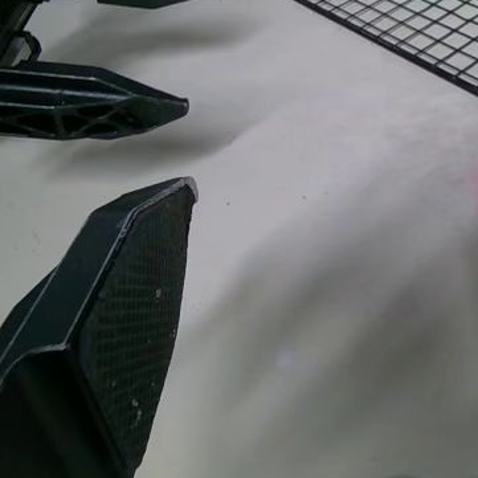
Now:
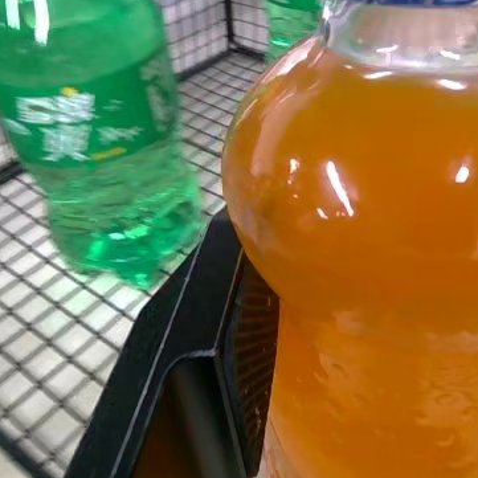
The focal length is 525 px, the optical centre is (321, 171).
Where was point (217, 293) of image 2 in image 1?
out of view
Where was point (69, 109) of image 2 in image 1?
out of view
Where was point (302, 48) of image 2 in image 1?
out of view
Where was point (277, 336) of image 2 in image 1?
out of view
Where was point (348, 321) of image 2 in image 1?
out of view
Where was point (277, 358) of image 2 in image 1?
out of view
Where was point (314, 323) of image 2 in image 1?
out of view
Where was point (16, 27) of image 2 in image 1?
out of view
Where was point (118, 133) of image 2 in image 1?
out of view
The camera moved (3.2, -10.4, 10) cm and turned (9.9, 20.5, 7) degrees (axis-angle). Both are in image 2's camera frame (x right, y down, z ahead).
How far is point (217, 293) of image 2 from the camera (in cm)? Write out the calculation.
Same point in image 1: out of view, so can't triangulate
Depth ≈ 6.6 cm
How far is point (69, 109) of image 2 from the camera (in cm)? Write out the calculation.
Same point in image 1: out of view, so can't triangulate
Depth ≈ 16.6 cm
